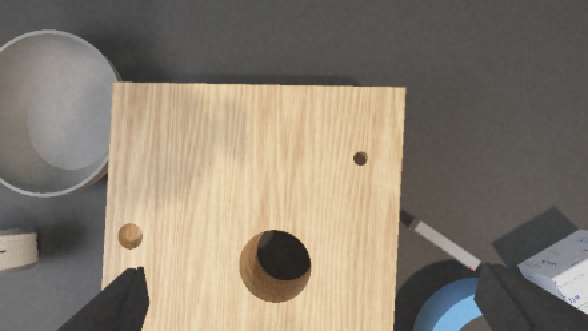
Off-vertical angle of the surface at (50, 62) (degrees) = 46
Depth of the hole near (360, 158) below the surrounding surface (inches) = 0.7
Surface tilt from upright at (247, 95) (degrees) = 90
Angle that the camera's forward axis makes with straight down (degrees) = 6
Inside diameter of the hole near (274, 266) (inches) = 1.9
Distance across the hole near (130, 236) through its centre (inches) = 0.7
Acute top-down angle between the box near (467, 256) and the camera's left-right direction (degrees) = 34
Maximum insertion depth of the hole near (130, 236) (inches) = 0.5
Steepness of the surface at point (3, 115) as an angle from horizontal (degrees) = 52
